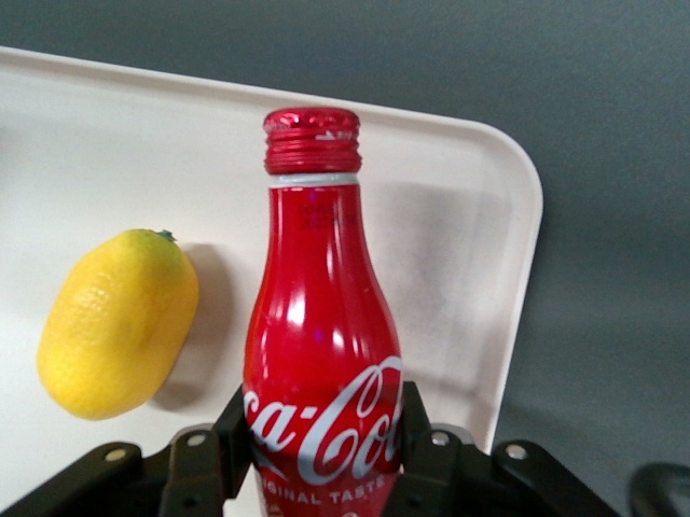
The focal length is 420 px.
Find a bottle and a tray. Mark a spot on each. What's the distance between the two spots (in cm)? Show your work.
Bottle: pixel (321, 387), depth ~ 11.0 cm
Tray: pixel (111, 150), depth ~ 21.2 cm
Difference in the image plane ~ 14.6 cm
Depth difference = 21.2 - 11.0 = 10.2 cm
Distance = sqrt(difference in the image plane**2 + depth difference**2) = sqrt(14.6**2 + 10.2**2) = 17.8 cm
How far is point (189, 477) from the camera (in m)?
0.09
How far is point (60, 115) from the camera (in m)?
0.22
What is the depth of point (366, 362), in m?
0.11
